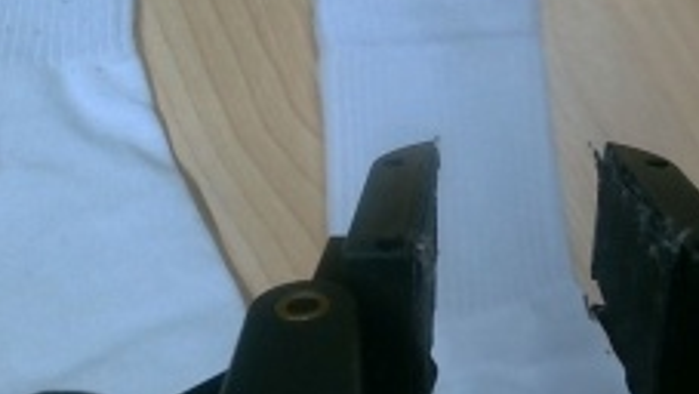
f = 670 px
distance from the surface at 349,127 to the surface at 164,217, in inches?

2.3 inches

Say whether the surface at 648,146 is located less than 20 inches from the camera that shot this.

yes

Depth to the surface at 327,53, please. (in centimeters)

21.1 centimeters

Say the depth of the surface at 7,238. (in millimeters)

202 millimeters

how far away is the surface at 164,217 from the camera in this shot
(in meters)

0.200 meters

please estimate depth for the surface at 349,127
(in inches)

8.1 inches

